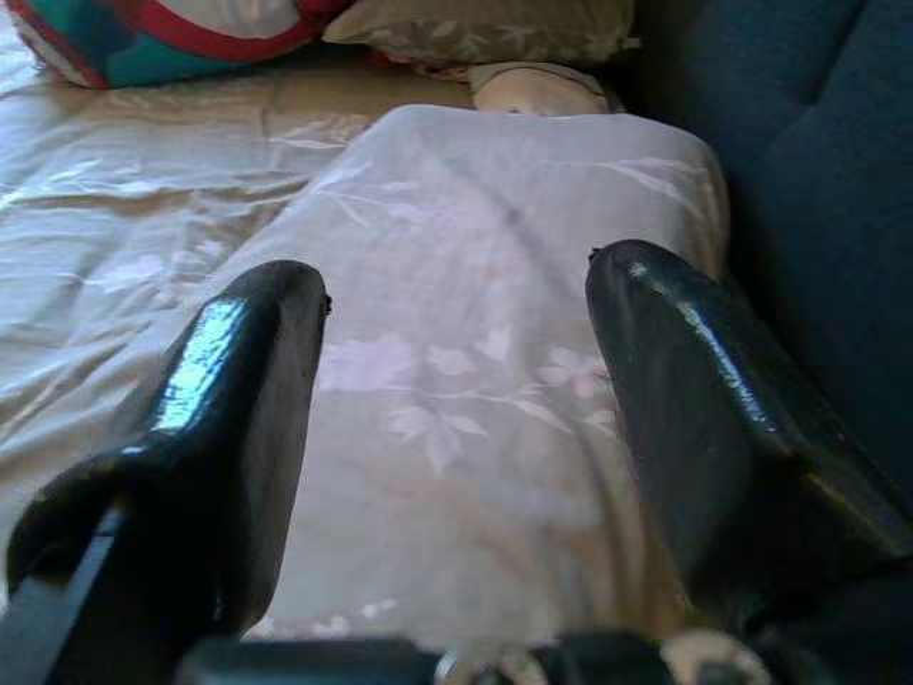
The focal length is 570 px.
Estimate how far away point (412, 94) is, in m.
0.828
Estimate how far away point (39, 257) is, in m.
0.604
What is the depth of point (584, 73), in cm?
83.6
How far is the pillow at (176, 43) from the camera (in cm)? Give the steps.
Actual size ≈ 38.3 cm
Opposite edges: (29, 43), (303, 43)
Size in the image = 303 - 29 = 274 px
Depth = focal length * actual size / size in the image = 570 * 38.3 / 274 = 79.7 cm
